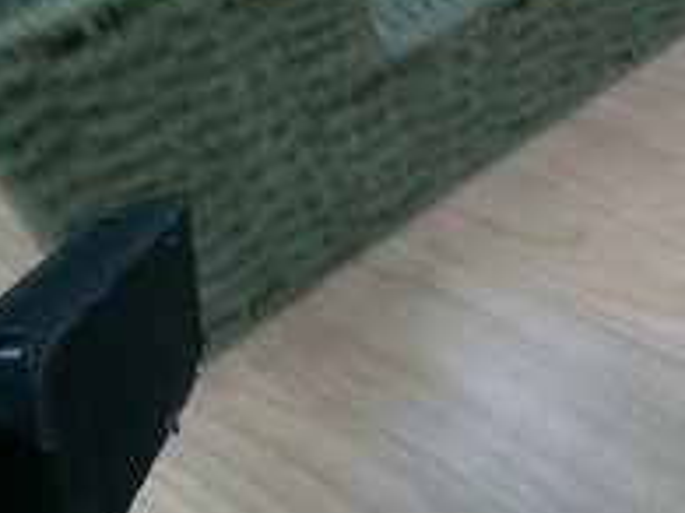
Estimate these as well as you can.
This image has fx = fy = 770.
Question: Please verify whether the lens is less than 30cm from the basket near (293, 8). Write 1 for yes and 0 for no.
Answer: 1

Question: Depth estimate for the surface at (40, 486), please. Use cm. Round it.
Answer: 7cm

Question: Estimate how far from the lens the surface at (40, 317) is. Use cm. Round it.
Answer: 7cm

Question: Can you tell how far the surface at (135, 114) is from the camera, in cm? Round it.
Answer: 16cm

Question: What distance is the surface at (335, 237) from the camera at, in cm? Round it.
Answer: 23cm

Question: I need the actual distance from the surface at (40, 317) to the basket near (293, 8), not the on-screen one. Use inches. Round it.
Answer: 5in

